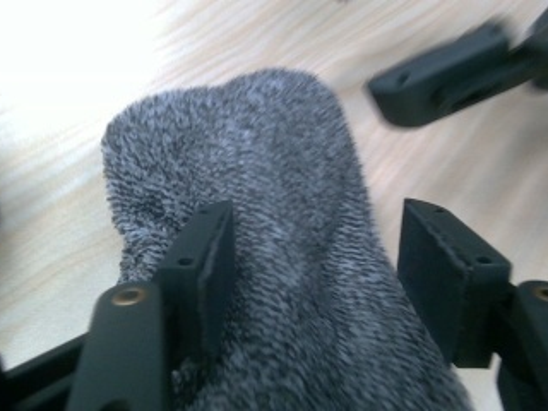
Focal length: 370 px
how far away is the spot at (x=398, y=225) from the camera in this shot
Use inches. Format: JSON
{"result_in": 6.2}
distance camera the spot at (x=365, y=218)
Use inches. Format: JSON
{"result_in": 4.3}
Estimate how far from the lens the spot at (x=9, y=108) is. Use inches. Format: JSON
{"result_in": 6.5}
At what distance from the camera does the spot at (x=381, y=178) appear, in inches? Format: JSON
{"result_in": 6.6}
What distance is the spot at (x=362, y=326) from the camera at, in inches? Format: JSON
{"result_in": 3.4}
